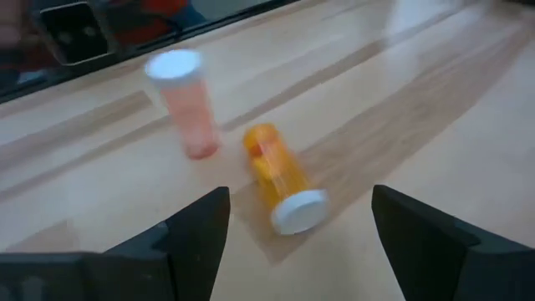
- Were this image turned on its side counterclockwise, would the orange bottle @ (276, 170) be shown above or below the paler bottle @ (185, 105)?
1) above
2) below
- 1) above
- To slide the paler bottle @ (185, 105) away from the orange bottle @ (276, 170), which way should I push it, right or left, from the camera's view?
1) left
2) right
- 1) left
- Compared with the paler bottle @ (185, 105), does the orange bottle @ (276, 170) have more room between it and the photo's bottom edge?
1) yes
2) no
- 2) no
